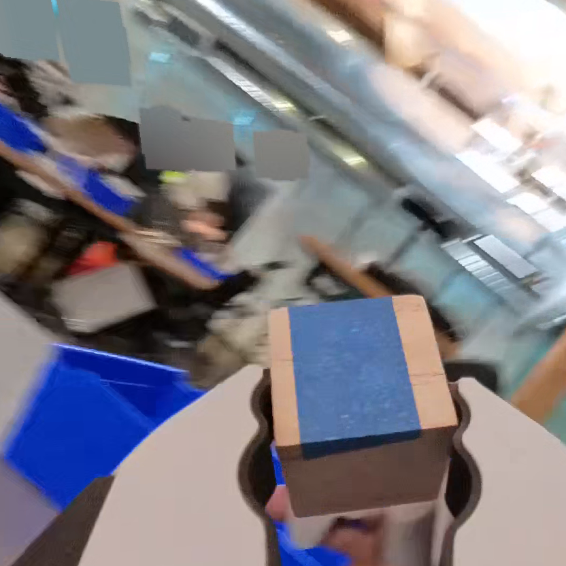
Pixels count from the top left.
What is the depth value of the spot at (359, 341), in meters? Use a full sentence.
Looking through the camera, the spot at (359, 341) is about 0.120 m away.
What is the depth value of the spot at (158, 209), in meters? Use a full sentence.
Looking through the camera, the spot at (158, 209) is about 4.361 m away.
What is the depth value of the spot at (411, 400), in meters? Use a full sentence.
Looking through the camera, the spot at (411, 400) is about 0.108 m away.
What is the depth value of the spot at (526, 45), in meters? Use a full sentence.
Looking through the camera, the spot at (526, 45) is about 2.850 m away.
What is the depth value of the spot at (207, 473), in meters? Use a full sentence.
Looking through the camera, the spot at (207, 473) is about 0.092 m away.
